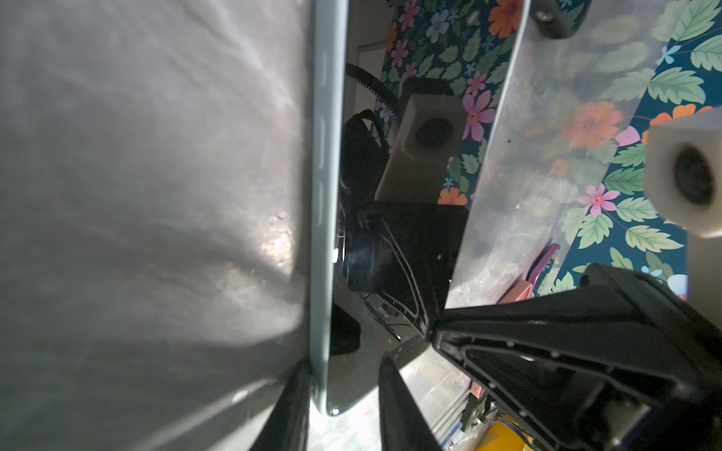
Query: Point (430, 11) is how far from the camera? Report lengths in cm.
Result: 7.6 cm.
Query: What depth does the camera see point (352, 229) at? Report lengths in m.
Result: Its depth is about 0.084 m.
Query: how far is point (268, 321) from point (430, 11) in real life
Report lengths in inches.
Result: About 3.8 in, straight-line.
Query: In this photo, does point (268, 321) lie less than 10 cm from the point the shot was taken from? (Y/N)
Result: Y
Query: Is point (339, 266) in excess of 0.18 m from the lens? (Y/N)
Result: N
